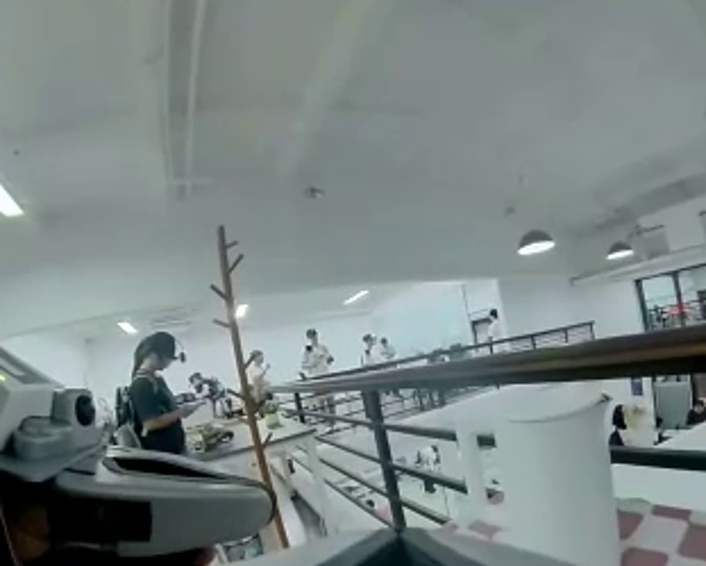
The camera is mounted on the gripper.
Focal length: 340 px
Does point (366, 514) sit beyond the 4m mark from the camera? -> No.
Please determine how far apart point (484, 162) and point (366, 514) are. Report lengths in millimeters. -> About 4275mm.
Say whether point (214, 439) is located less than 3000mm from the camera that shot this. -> Yes.
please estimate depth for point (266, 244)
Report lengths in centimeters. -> About 454.0cm.
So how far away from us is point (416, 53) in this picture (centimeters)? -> About 290.4cm.
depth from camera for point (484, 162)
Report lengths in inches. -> About 169.8in.
